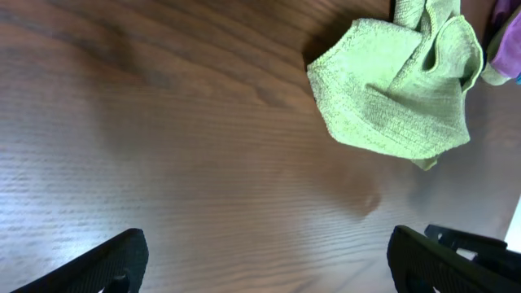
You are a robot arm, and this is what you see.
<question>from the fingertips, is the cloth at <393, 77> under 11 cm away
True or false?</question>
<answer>False.</answer>
